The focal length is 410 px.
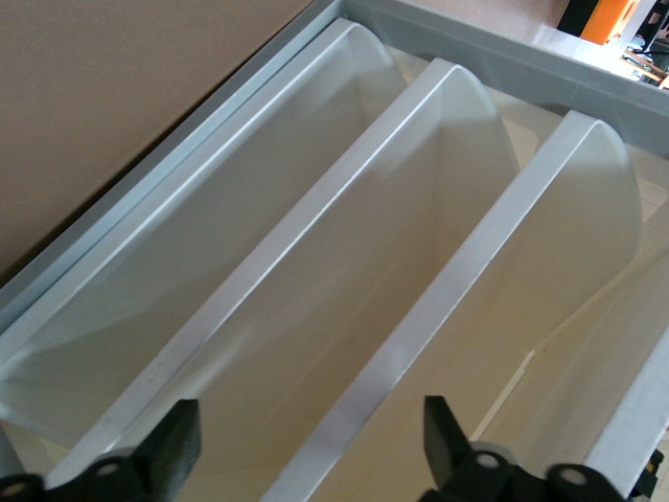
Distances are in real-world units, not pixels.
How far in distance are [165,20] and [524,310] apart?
1.155 feet

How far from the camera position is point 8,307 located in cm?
17.3

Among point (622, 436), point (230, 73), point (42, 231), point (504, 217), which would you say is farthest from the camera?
point (230, 73)

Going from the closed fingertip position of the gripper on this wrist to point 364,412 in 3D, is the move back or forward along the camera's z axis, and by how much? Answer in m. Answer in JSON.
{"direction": "back", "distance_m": 0.032}

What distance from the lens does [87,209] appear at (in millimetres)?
192

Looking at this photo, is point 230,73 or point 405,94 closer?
point 405,94

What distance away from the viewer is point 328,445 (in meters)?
0.129

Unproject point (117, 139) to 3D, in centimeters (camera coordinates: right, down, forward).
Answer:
(-10.1, -5.3, 18.4)

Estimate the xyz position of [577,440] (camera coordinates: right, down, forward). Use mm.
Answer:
(84, 65, 141)

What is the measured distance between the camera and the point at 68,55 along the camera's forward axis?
0.497ft

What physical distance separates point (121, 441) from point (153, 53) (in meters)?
0.157

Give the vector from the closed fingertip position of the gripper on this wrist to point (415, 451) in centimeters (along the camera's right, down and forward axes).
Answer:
(8.1, 11.5, 20.2)

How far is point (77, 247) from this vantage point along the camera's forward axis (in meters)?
0.178

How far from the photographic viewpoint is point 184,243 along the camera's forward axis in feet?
0.646

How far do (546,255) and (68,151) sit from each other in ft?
0.926

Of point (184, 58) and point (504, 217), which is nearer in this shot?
point (504, 217)

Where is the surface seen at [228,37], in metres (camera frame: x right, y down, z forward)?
(-0.053, -0.106, 0.196)

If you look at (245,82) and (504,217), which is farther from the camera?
(245,82)

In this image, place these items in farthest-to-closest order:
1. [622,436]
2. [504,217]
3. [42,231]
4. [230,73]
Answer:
[230,73], [42,231], [504,217], [622,436]

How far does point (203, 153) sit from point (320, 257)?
2.92 inches

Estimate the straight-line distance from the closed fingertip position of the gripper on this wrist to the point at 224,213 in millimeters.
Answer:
104

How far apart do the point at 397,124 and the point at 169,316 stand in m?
0.146

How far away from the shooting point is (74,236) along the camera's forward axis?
0.179 metres

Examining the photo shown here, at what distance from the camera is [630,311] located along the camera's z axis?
0.188m

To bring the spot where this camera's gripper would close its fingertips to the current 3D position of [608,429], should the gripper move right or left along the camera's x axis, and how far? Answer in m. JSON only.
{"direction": "right", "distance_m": 0.095}

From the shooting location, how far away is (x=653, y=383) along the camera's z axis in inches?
5.14

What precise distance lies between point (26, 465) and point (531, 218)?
27.9 cm
